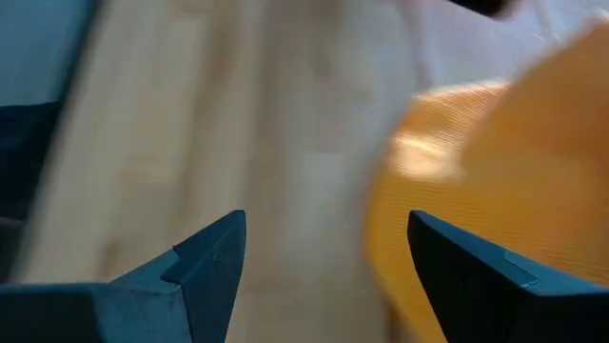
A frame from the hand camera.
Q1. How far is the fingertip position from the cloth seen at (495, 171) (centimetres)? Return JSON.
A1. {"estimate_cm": 12.7}

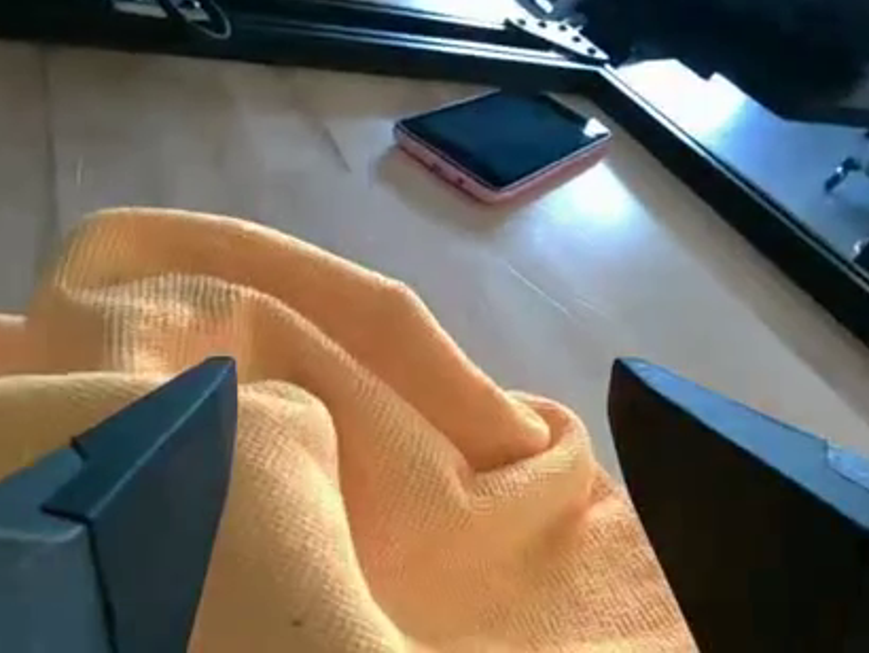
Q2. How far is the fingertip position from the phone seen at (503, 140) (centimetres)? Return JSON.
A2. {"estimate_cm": 28.4}

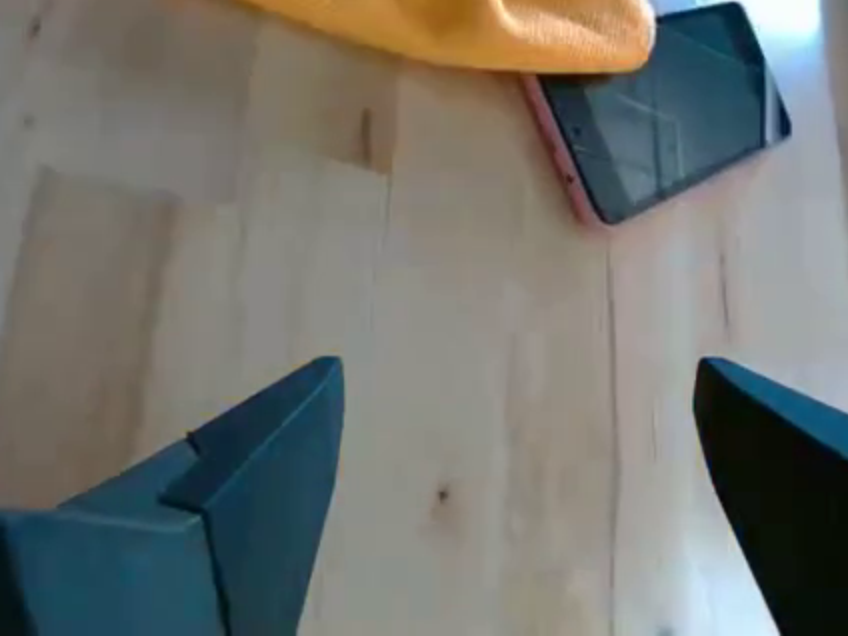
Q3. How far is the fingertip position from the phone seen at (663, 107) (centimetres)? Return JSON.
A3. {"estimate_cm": 18.5}

